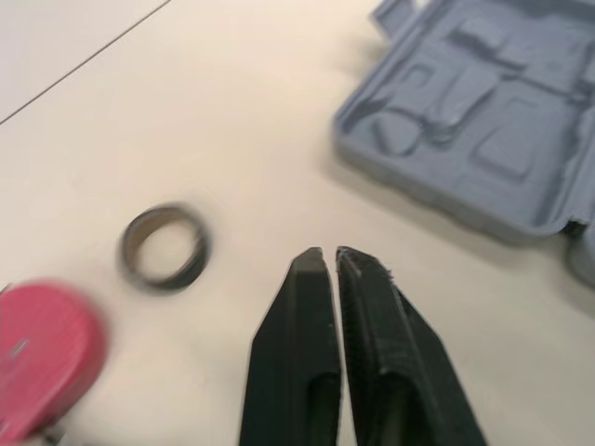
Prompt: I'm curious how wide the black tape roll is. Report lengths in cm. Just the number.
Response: 4.3

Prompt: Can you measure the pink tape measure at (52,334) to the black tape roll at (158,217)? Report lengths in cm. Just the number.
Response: 6.7

